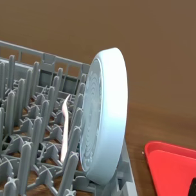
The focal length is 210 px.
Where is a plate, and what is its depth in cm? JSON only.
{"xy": [103, 114], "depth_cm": 20.7}
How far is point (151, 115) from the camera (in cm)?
59.9
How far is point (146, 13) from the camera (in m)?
0.526
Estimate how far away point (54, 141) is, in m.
0.366
